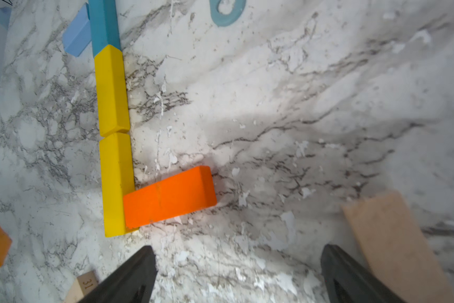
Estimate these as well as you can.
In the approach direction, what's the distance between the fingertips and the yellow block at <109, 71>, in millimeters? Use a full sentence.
The gripper's remaining advance to be level with the yellow block at <109, 71> is 138 mm.
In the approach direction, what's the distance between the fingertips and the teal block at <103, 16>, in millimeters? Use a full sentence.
The gripper's remaining advance to be level with the teal block at <103, 16> is 179 mm.
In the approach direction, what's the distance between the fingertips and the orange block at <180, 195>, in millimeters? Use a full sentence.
The gripper's remaining advance to be level with the orange block at <180, 195> is 43 mm.
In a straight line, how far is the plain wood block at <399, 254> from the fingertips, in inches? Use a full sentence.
The plain wood block at <399, 254> lies roughly 3.0 in from the fingertips.
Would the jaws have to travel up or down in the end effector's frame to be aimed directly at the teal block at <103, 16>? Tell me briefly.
Move up.
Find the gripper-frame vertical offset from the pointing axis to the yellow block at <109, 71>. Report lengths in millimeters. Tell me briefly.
It's 80 mm up in the gripper's frame.
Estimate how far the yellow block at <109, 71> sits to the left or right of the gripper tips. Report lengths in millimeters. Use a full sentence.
The off-center distance of the yellow block at <109, 71> from the gripper centerline is 132 mm left.
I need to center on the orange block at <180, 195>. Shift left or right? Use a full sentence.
From the hand's current position, the orange block at <180, 195> is to the left.
